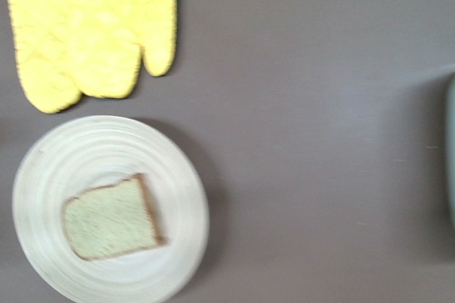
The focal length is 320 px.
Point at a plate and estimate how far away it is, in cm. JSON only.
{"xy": [49, 184], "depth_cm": 49.5}
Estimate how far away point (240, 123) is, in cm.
48.3
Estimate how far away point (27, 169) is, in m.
0.490
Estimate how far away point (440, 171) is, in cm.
46.5
